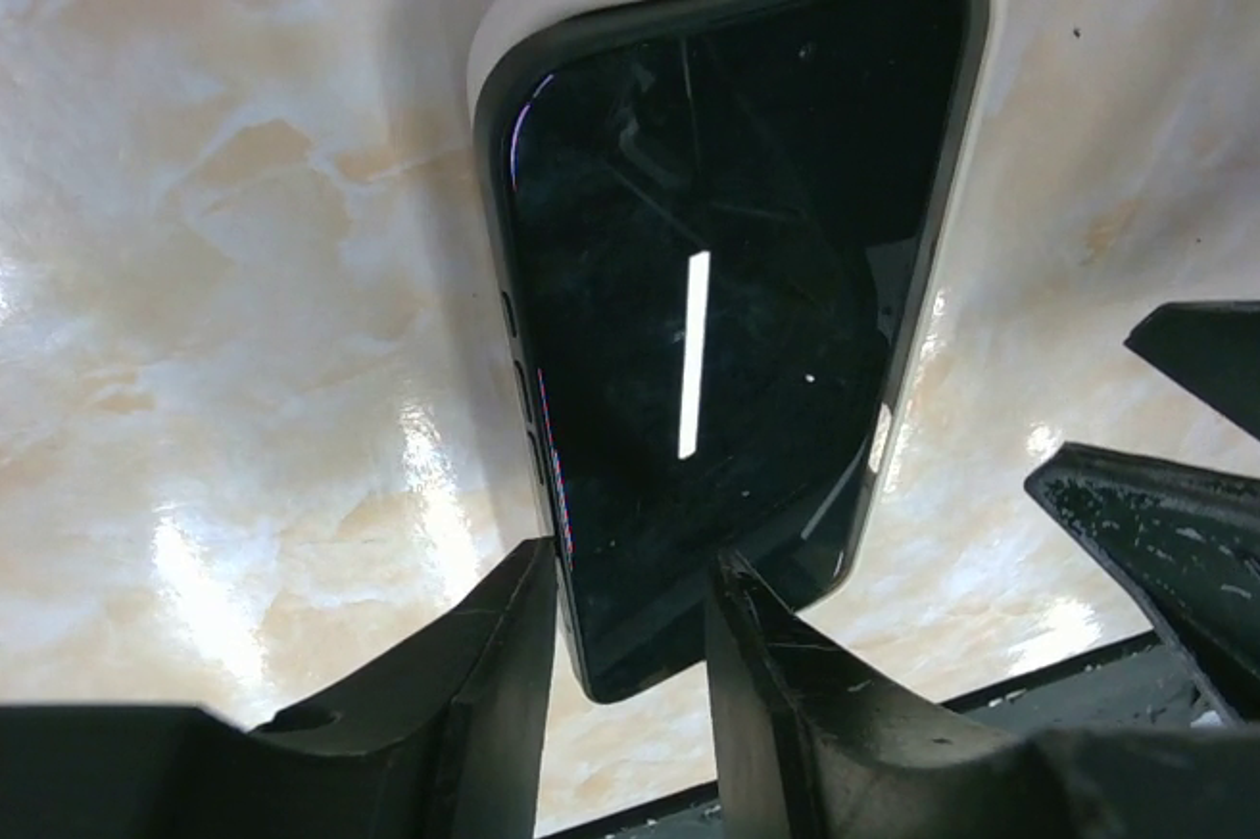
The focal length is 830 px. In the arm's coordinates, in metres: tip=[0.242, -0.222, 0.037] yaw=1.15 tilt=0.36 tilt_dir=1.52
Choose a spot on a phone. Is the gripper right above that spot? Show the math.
Phone: at (721, 135)
Going straight down, the gripper lands at: (613, 543)
Error right in the picture ≈ 0.015 m
Error up in the picture ≈ 0.074 m
Picture right, in the arm's axes = (cos(yaw), sin(yaw)) = (cos(1.15), sin(1.15)) = (0.408, 0.913)
Picture up, in the arm's axes = (-sin(yaw), cos(yaw)) = (-0.913, 0.408)
Move = error right * picture right + error up * picture up = 0.015 * (0.408, 0.913) + 0.074 * (-0.913, 0.408) = (-0.061, 0.044) m
Goal = tip + move = (0.242, -0.222) + (-0.061, 0.044) = (0.181, -0.178) m
Distance to move = sqrt((-0.061)^2 + 0.044^2) = 0.075 m
Lined up (within 0.02 m)? 0.075 >= 0.02, so no
